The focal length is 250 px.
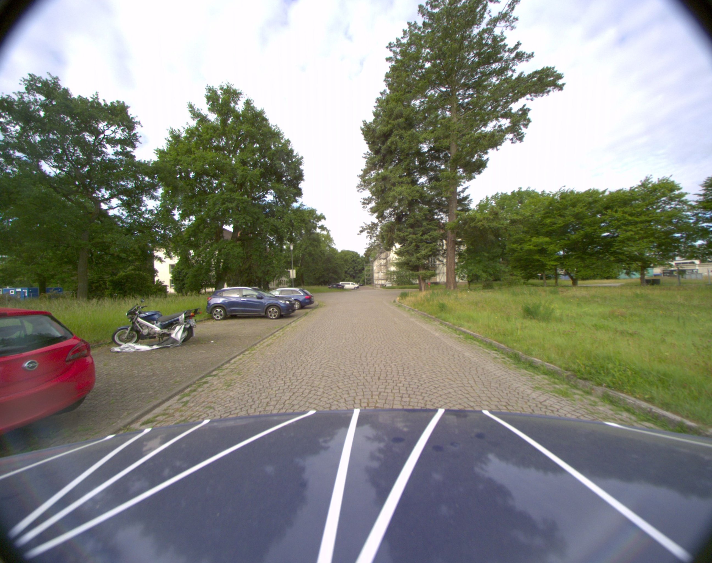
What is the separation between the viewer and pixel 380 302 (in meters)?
20.9

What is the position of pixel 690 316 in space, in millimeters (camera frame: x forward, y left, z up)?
(8754, -11670, -1109)

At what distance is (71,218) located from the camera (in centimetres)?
1662

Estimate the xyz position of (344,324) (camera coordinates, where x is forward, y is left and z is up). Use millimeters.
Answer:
(10338, 549, -1654)

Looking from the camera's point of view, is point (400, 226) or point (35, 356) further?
point (400, 226)

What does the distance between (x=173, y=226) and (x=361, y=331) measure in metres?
20.7

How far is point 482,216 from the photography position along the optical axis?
17.8 meters

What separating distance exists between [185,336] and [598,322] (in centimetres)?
1258

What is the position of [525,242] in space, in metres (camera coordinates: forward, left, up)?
(30.91, -20.75, 5.12)

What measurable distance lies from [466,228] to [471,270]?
3.94m

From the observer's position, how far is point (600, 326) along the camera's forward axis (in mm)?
7553

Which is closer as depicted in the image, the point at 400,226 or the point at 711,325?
the point at 711,325

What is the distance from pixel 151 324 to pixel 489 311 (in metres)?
11.7

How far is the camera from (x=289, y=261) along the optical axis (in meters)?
65.2

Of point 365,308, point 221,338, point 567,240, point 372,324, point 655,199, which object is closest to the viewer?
point 221,338

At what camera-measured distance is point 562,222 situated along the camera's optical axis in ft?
83.5

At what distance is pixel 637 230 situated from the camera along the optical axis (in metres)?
21.4

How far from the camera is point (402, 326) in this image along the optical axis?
952 centimetres

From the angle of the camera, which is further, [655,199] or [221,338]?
[655,199]

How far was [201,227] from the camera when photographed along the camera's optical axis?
3108cm

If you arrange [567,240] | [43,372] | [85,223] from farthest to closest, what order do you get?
[567,240] → [85,223] → [43,372]

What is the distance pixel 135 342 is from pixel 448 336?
9214 mm

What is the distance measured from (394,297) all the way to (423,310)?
46.4 feet
